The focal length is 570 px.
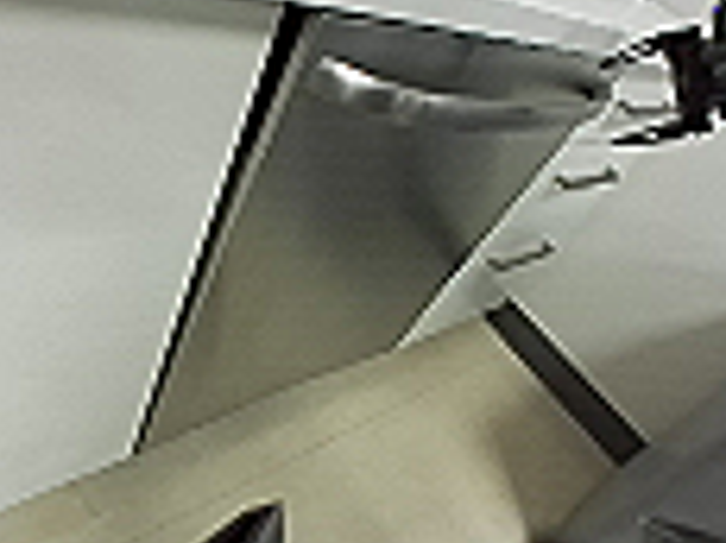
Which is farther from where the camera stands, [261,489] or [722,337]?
[722,337]

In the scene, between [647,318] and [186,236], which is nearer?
[186,236]

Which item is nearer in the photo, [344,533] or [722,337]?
[344,533]

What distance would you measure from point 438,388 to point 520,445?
0.245 m

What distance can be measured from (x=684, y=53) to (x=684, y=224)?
75.4cm

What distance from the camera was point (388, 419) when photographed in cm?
129.0

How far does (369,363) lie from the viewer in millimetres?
1384

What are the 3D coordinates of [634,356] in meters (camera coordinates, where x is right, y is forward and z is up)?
(0.669, 1.413, -0.211)

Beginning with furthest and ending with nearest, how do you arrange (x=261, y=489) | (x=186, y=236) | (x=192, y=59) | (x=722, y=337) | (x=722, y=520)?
(x=722, y=337)
(x=261, y=489)
(x=722, y=520)
(x=186, y=236)
(x=192, y=59)

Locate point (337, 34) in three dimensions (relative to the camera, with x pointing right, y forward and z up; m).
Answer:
(-0.020, 0.463, 0.189)

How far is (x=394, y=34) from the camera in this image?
1.631 feet

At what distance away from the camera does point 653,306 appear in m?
1.359

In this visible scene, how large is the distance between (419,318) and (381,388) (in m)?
0.215

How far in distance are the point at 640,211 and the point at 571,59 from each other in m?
0.723

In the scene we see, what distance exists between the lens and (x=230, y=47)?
0.439m

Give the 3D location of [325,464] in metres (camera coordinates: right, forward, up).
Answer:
(-0.076, 1.141, -0.387)

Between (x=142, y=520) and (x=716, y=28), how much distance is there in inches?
41.45

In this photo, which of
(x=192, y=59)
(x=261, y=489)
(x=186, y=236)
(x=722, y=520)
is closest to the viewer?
(x=192, y=59)

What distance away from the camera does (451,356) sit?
1.533 m

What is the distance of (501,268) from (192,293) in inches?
30.14

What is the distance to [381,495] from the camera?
1148mm

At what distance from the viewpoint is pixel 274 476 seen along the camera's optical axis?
3.533 ft

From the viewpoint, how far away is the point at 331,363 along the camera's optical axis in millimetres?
1131
